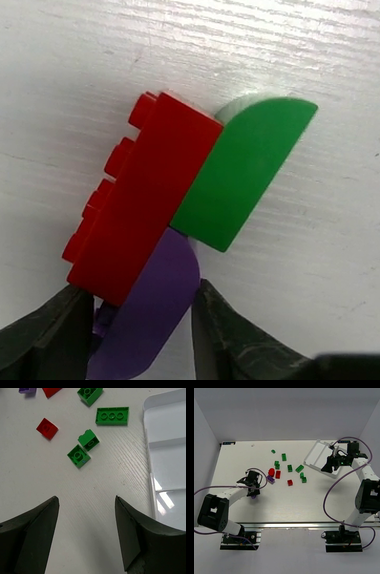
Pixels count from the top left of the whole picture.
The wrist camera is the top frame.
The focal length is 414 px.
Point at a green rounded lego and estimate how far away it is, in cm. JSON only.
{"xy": [243, 169], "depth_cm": 12.1}
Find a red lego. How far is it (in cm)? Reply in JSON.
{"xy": [144, 195], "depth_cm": 12.3}
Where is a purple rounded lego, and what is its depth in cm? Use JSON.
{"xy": [144, 316], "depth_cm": 13.8}
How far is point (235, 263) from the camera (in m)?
0.157
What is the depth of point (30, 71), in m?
0.135
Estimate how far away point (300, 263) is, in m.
0.156
